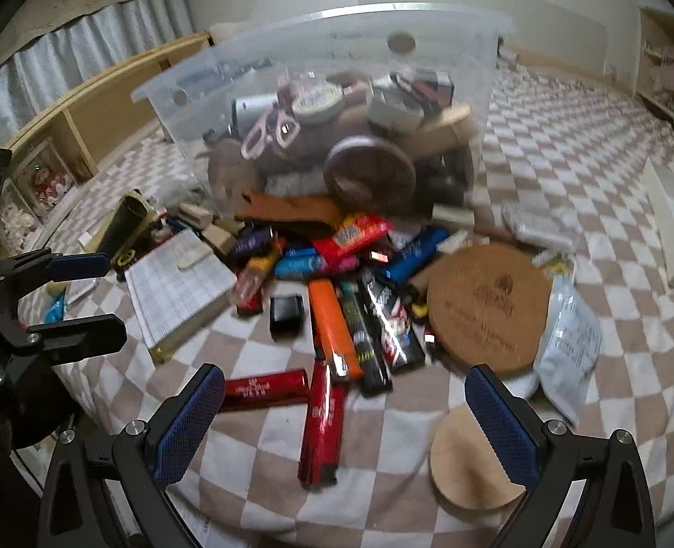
shallower of the surface at <276, 390> and the surface at <207, 175>: the surface at <276, 390>
the surface at <195, 425> vs the surface at <233, 288> closest: the surface at <195, 425>
depth at the surface at <436, 302>: 17.4 centimetres
Euclidean the surface at <233, 288>–the surface at <195, 425>: 15.8 centimetres
